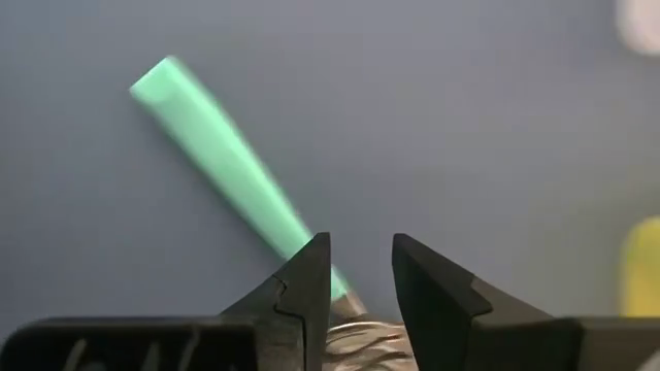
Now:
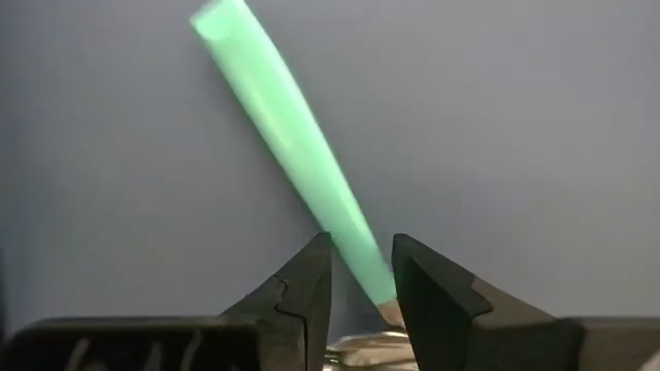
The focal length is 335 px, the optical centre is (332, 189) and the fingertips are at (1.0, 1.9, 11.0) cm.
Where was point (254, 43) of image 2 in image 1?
[191, 97]
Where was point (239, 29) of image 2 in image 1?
[177, 88]
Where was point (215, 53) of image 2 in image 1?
[155, 111]
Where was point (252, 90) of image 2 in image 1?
[192, 137]
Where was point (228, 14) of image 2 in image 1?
[165, 77]
